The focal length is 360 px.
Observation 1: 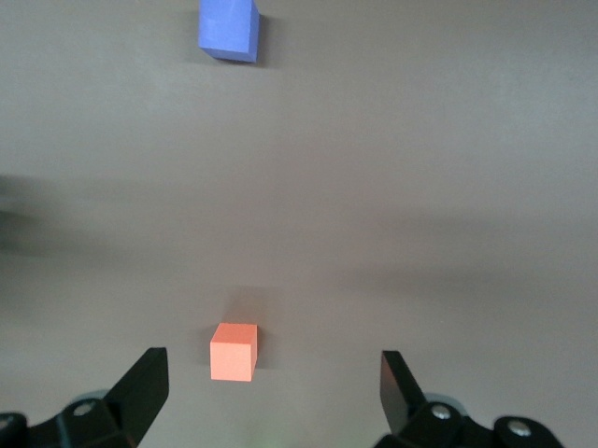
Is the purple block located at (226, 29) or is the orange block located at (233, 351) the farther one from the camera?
The orange block
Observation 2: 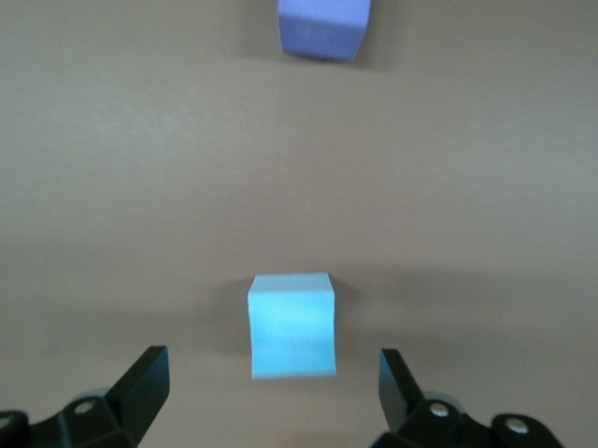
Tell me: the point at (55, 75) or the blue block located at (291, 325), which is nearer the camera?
The blue block located at (291, 325)
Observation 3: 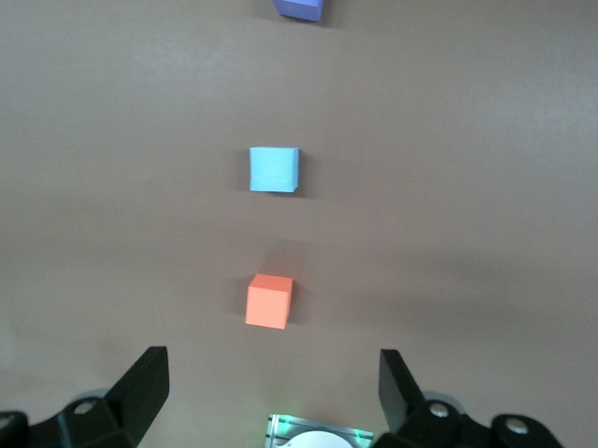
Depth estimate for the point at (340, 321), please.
61.4 cm
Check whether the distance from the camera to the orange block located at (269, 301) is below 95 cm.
Yep
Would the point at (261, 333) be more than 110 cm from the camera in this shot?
Nope
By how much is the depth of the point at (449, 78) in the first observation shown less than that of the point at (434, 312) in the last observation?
11.4 cm
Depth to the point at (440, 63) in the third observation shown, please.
50.8 cm
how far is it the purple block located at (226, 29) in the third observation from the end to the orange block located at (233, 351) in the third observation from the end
42.9 cm
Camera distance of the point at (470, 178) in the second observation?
30.8 cm
